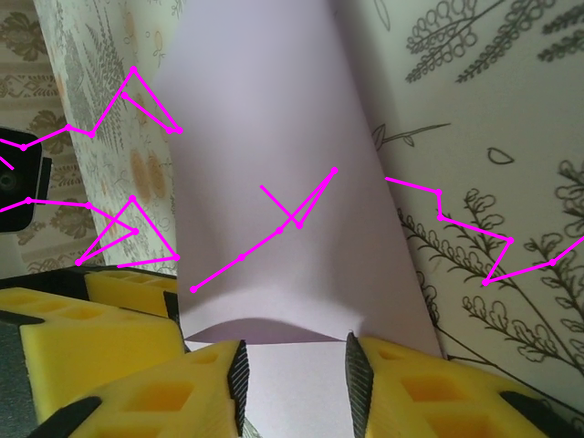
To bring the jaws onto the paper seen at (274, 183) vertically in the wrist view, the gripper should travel 3.9 cm up.
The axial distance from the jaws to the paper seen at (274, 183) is 2.5 cm.
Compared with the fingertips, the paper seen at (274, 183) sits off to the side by 0.7 cm left.
